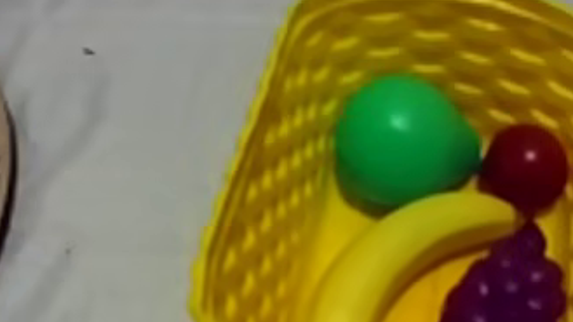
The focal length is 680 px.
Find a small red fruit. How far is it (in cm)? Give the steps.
Position in the image: (525, 166)
Endpoints: (489, 145), (564, 187)
Span in the image = sqrt((564 - 489)^2 + (187 - 145)^2) = 86 px
Real span: about 4.4 cm
Depth = focal length * real span / span in the image = 680 * 4.4 / 86 = 34.8 cm
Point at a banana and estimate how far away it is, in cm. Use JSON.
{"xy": [455, 220], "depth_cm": 32.2}
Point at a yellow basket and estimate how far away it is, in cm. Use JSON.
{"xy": [525, 61], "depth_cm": 32.9}
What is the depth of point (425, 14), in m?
0.32
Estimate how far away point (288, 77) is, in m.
0.30
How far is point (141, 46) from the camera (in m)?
0.42
